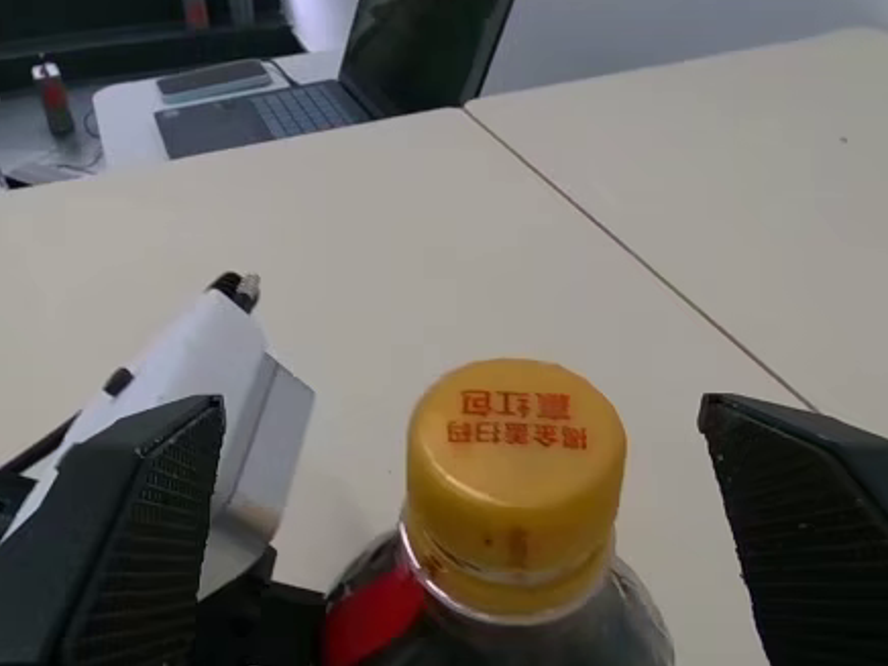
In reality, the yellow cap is 3 cm wide.
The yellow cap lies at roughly 10 cm from the camera.
